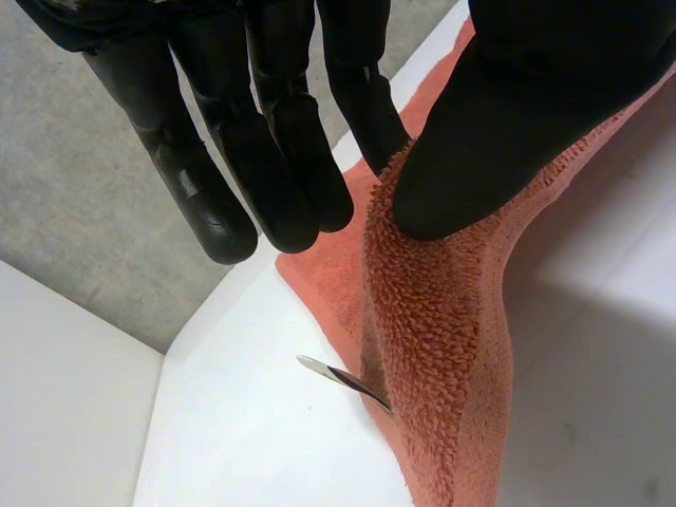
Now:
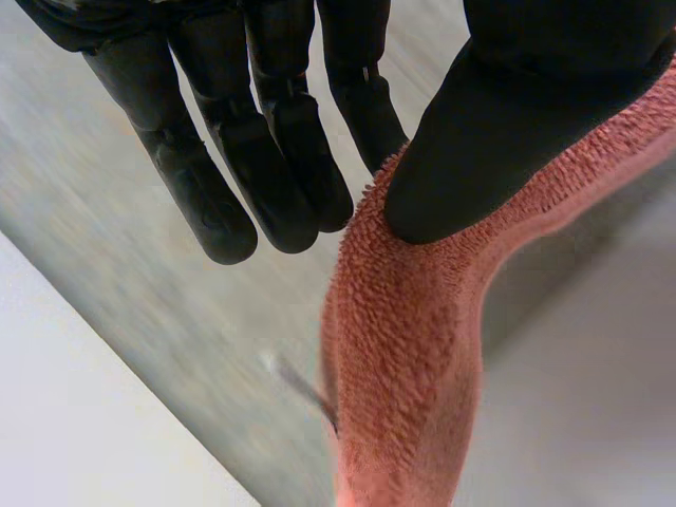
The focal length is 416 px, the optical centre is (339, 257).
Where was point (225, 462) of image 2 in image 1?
[54, 285]
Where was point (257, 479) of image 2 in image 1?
[90, 295]
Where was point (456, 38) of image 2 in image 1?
out of view
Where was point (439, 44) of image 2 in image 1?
out of view
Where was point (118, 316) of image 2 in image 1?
out of view
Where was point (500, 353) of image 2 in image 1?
hidden
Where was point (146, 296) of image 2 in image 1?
out of view
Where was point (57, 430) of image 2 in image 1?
out of view
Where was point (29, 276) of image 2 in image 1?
out of view
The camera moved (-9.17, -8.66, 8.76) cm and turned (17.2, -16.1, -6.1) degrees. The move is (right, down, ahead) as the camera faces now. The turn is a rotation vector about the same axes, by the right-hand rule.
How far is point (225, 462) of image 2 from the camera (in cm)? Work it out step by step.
In image 1: (54, 285)
Lens distortion: small
Without the rotation = (54, 285) rotated by (-17.2, 16.1, 6.1) degrees = (184, 381)
Shift in y = 381 - 462 = -81 px
Pixels from centre = 381 - 257 = 124 px
Depth = (focal length × move down - pixels from centre × move ahead) / shift = (416 × (-8.66) - 124 × 8.76) / (-81) = (-3602.56 - 1086.24) / (-81) = -4688.8 / (-81) = 57.9 cm
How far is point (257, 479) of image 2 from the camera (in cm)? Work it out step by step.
In image 1: (90, 295)
Lens distortion: small
Without the rotation = (90, 295) rotated by (-17.2, 16.1, 6.1) degrees = (211, 396)
Shift in y = 396 - 479 = -83 px
Pixels from centre = 396 - 257 = 139 px
Depth = (focal length × move down - pixels from centre × move ahead) / shift = (416 × (-8.66) - 139 × 8.76) / (-83) = (-3602.56 - 1217.64) / (-83) = -4820.2 / (-83) = 58.1 cm
